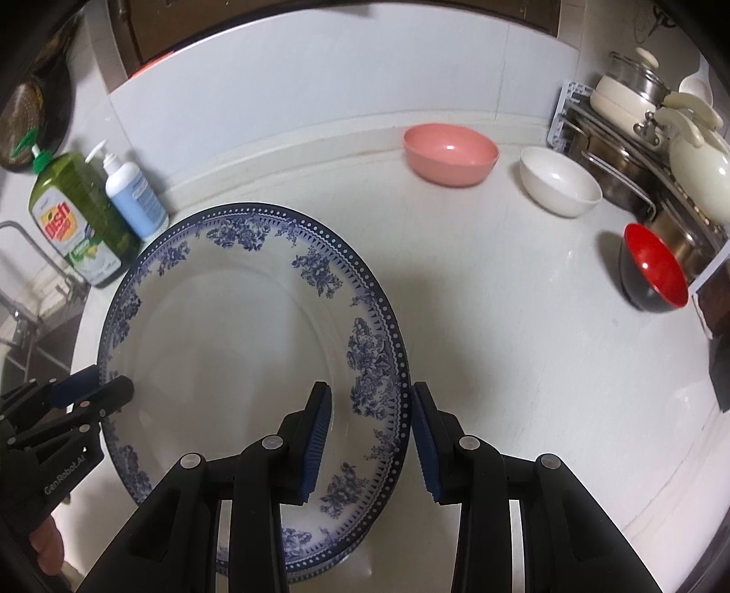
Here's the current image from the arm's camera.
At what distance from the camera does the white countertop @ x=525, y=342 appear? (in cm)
22.2 centimeters
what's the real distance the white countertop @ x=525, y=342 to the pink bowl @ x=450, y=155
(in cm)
28.7 centimeters
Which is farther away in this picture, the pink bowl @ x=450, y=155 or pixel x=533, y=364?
the pink bowl @ x=450, y=155
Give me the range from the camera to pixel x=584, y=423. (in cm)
18.0 centimeters
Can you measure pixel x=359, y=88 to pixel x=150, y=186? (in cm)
35.4 centimeters
